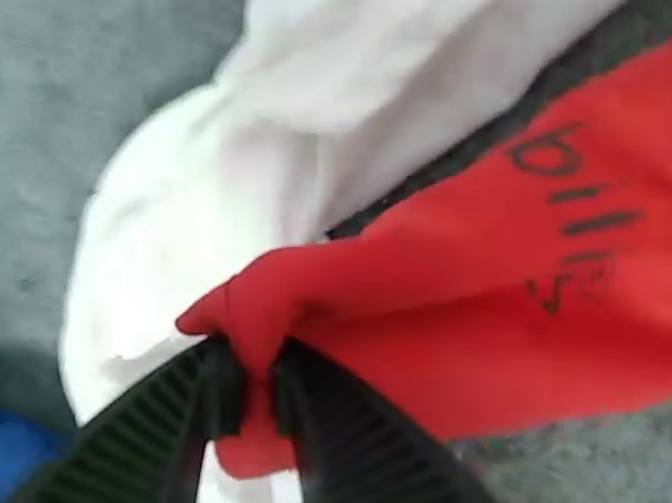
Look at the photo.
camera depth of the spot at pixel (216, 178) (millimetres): 203
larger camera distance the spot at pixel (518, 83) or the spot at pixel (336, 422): spot at pixel (518, 83)
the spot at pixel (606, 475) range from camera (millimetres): 242
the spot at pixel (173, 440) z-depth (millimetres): 100
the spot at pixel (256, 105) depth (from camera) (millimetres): 198
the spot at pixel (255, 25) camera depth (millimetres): 221
